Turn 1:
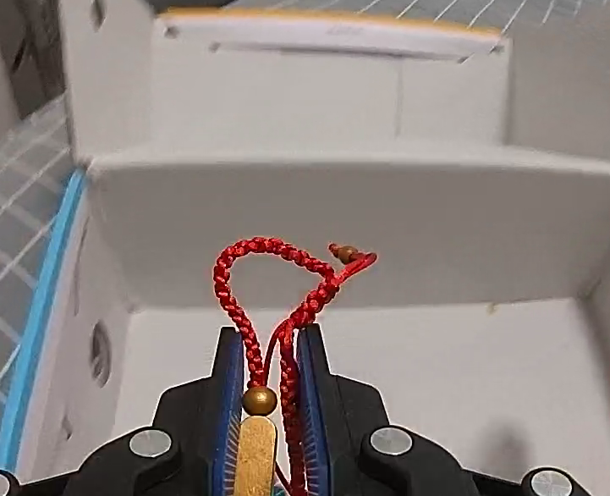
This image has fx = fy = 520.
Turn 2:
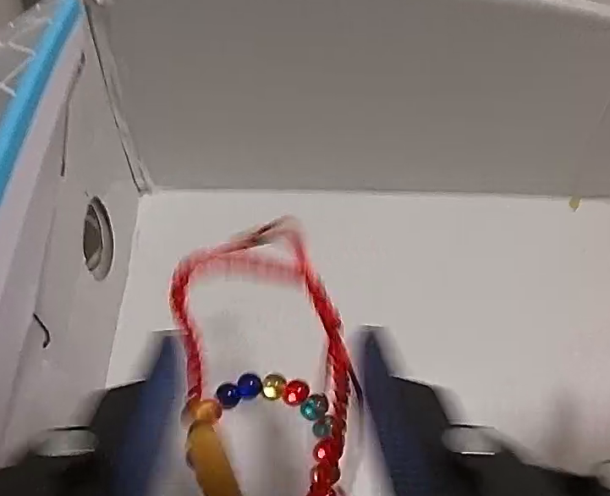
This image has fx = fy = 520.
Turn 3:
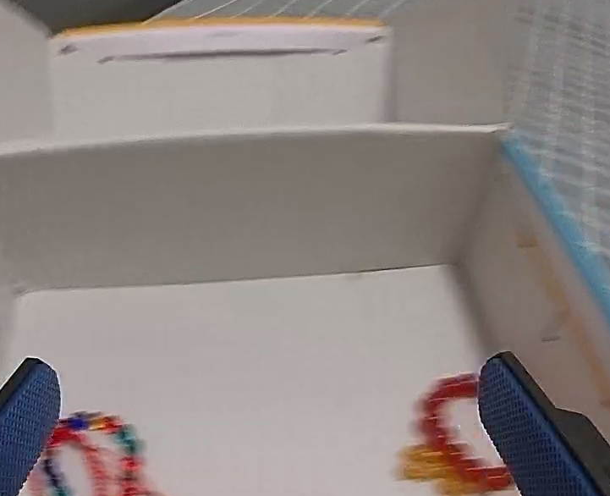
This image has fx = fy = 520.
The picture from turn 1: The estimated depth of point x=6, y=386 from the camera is 0.28 m.
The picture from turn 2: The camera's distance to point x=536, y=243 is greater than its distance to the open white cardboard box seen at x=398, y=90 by 0.04 m.
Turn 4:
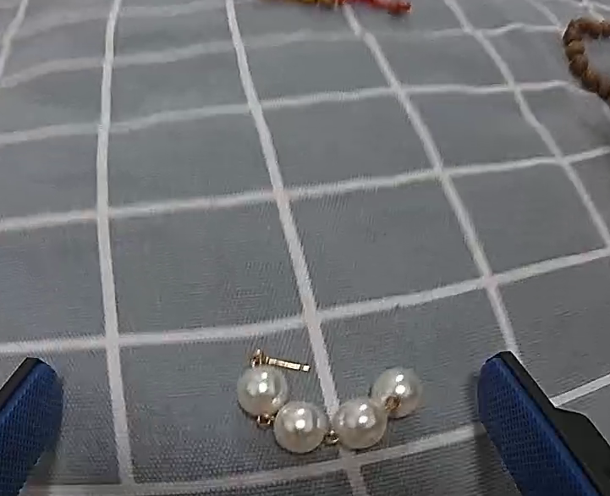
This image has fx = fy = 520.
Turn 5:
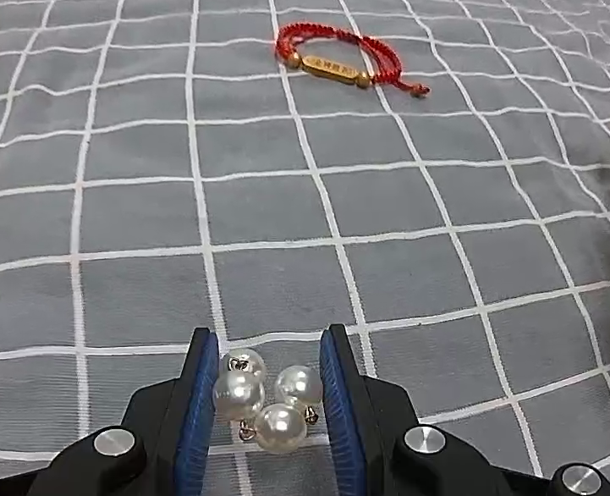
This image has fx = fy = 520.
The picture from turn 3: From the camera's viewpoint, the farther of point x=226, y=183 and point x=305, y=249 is point x=305, y=249.
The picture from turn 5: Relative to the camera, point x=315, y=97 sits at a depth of 0.25 m.
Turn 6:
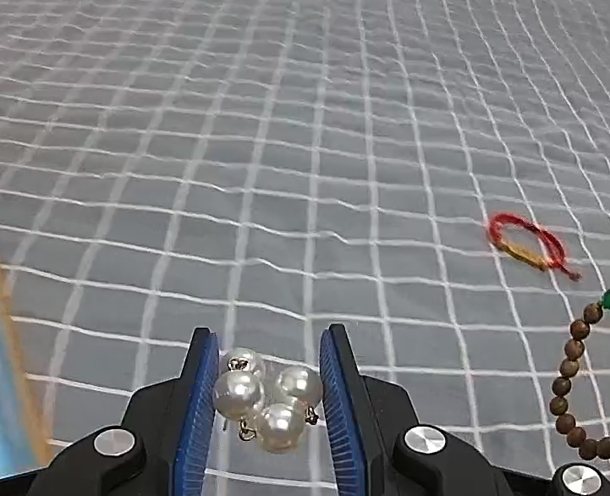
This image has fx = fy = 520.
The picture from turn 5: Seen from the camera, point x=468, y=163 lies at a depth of 0.24 m.
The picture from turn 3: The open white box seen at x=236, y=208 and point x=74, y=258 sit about 0.12 m from each other.
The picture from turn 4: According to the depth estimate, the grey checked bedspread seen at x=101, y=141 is 0.15 m from the camera.
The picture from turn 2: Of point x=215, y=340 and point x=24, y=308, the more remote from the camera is point x=215, y=340.
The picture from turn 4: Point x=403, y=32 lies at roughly 0.20 m from the camera.
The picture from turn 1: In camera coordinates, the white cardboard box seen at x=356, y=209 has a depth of 0.27 m.
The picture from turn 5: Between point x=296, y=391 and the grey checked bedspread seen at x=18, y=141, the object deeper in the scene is the grey checked bedspread seen at x=18, y=141.
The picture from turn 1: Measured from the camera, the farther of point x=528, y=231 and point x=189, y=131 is point x=189, y=131.
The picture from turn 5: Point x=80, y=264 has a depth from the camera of 0.18 m.
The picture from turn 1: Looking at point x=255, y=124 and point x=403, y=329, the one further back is point x=255, y=124.
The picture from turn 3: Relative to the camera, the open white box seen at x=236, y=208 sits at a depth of 0.31 m.
